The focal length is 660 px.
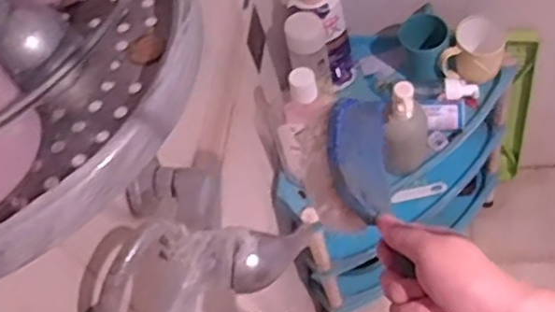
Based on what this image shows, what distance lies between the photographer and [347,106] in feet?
1.596

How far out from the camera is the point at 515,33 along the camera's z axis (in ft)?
3.759

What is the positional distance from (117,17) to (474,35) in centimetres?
77.1

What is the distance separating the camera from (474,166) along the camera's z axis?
124.7 centimetres

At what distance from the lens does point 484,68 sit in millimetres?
1052

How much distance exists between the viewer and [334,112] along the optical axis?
1.600 ft

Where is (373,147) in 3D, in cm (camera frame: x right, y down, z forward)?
(7.4, -0.7, 49.7)

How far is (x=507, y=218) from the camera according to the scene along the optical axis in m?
1.542

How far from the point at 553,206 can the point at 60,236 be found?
1.331 meters

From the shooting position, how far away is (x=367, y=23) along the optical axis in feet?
3.883

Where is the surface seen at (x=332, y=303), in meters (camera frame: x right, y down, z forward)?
(0.113, 0.289, 1.307)

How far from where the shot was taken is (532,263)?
57.60 inches

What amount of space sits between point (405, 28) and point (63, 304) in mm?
733

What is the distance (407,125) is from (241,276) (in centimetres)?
49.3

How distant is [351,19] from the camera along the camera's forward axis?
117.0 cm

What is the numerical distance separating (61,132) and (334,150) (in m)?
0.199

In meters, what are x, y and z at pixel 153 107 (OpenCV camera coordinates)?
(-0.055, -0.023, 0.327)
